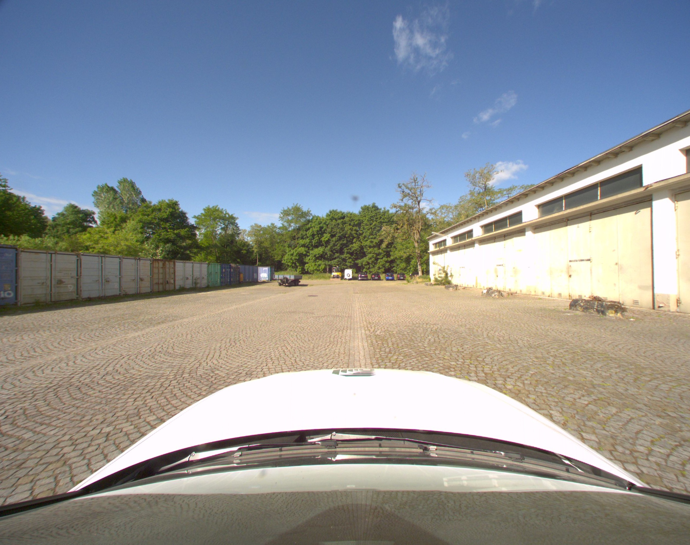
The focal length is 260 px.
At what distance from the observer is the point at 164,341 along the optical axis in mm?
5874

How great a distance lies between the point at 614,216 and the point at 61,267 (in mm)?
24369

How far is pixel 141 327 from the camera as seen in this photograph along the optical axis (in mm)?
7721

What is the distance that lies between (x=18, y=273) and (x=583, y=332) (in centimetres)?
2027

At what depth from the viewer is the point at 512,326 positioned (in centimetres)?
668

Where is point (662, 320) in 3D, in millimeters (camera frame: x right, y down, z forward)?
(8426, 1311, 6947)

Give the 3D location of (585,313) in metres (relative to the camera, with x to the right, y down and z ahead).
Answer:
(7.27, 1.31, 7.95)

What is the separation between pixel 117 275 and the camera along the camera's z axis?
15.9 metres

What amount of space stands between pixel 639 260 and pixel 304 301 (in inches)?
533

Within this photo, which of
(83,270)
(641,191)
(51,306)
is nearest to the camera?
(641,191)

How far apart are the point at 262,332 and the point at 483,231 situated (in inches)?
731

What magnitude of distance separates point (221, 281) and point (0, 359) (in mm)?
24932

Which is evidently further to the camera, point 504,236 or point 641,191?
point 504,236

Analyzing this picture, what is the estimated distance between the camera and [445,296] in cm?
1528

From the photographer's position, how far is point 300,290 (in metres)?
25.0

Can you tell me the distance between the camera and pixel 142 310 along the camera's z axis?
10872mm

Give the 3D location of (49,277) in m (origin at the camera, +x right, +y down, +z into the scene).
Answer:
(-14.20, 0.31, 12.21)

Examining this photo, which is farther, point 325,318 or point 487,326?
point 325,318

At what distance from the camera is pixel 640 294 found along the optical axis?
8794mm

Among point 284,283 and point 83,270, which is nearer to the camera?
point 83,270

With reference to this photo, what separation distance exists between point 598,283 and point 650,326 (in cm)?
477

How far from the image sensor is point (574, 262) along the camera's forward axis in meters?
11.3

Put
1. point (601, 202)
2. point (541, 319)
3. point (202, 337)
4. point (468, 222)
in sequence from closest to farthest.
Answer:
point (202, 337) < point (541, 319) < point (601, 202) < point (468, 222)
